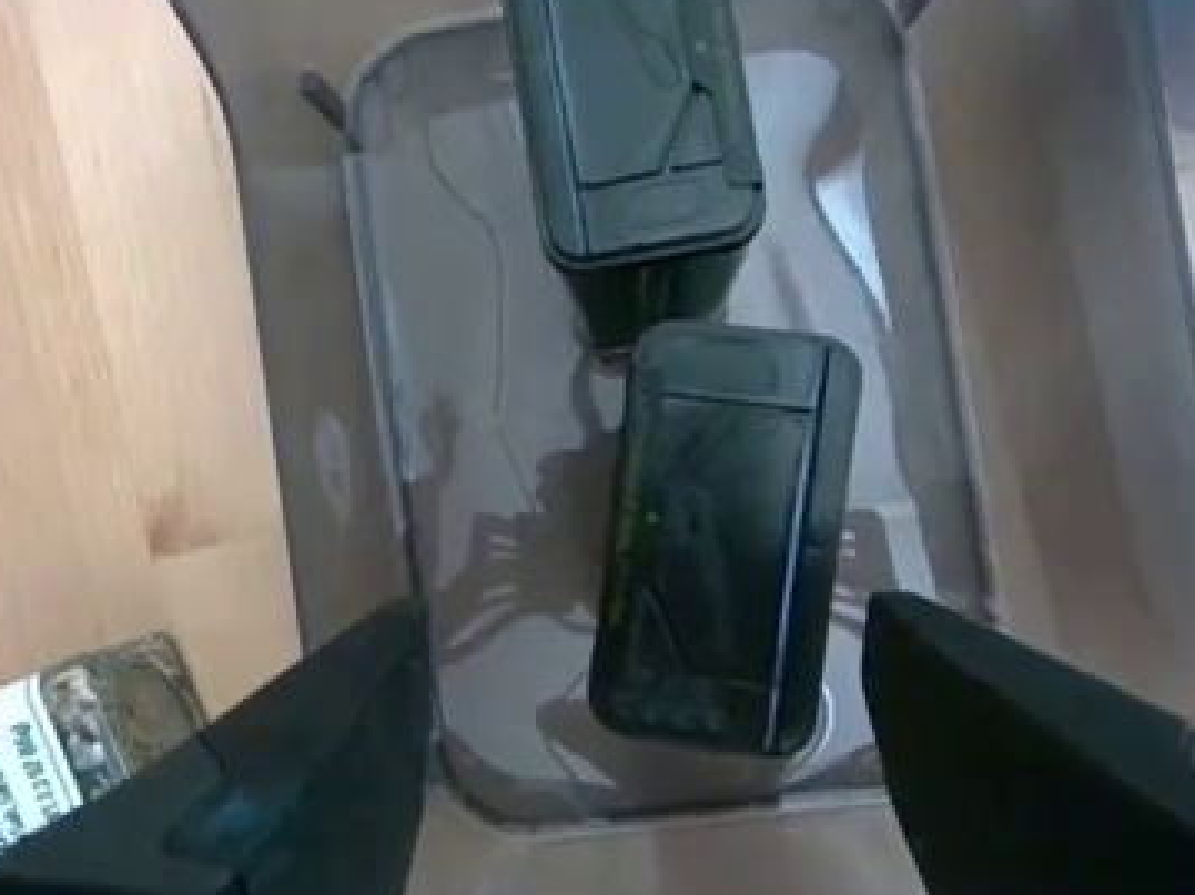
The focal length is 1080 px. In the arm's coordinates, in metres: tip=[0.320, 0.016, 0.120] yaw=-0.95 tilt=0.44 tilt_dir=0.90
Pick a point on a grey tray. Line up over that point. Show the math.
Grey tray: at (304, 374)
Where the gripper would land: (642, 632)
Gap right in the image ≈ -0.076 m
Gap up in the image ≈ 0.050 m
Image right, in the arm's axes = (cos(yaw), sin(yaw)) = (cos(-0.95), sin(-0.95)) = (0.582, -0.813)
Image up, in the arm's axes = (-sin(yaw), cos(yaw)) = (0.813, 0.582)
Move = gap right × image right + gap up × image up = -0.076 × (0.582, -0.813) + 0.050 × (0.813, 0.582) = (-0.004, 0.091) m
Goal = tip + move = (0.320, 0.016) + (-0.004, 0.091) = (0.316, 0.107) m
Length of the move = √((-0.004)² + 0.091²) = 0.091 m
Lined up to begin with (within 0.02 m)? 0.091 ≥ 0.02, so no
